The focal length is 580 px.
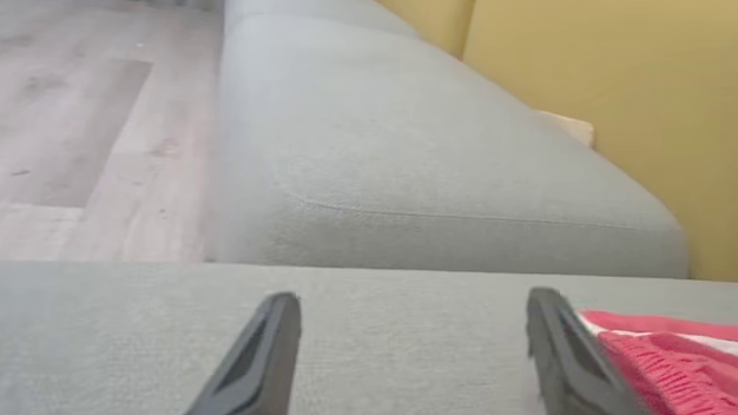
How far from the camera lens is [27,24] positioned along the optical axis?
246.5 centimetres

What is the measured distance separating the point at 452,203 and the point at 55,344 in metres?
0.423

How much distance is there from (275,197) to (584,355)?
531 millimetres

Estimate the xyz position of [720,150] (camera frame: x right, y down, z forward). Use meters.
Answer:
(0.467, -0.077, 0.738)

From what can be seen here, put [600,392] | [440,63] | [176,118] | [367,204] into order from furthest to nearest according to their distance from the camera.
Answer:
[176,118], [440,63], [367,204], [600,392]

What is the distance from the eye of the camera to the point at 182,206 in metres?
1.242

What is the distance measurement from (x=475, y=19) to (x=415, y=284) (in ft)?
4.389

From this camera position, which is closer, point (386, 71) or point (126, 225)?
point (386, 71)

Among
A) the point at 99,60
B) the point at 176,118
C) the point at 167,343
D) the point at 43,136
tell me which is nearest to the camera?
the point at 167,343

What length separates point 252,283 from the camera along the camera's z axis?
0.361m

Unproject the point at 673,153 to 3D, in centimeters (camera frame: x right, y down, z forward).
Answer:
(44.3, -7.9, 81.5)

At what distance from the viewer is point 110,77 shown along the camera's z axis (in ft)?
6.535

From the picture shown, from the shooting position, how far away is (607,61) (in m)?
0.995

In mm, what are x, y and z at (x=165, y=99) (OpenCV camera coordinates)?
(-629, -333, 1873)

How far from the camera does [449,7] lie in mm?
1721

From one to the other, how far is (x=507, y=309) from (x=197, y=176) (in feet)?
3.787

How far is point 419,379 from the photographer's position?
0.285 m

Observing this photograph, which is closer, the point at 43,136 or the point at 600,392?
the point at 600,392

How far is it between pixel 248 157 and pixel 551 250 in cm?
36.6

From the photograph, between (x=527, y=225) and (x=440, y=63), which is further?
(x=440, y=63)

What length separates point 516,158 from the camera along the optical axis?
729 millimetres

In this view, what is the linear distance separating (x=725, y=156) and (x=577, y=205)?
0.791 ft

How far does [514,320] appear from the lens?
35.6 centimetres
